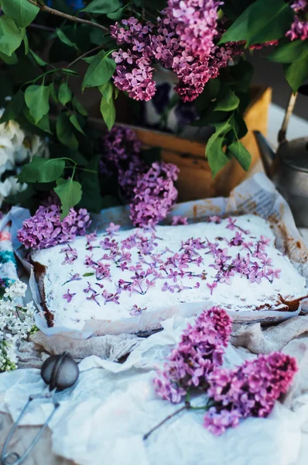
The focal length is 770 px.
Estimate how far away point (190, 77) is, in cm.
95.1
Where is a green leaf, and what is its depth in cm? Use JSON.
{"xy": [217, 147], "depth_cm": 106.8}
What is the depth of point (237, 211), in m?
1.187
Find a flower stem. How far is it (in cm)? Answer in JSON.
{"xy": [179, 411], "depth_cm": 87.4}
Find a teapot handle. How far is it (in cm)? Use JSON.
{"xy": [286, 118], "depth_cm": 117.9}
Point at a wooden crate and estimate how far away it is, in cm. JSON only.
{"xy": [196, 153], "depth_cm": 124.5}
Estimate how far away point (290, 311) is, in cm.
101.5
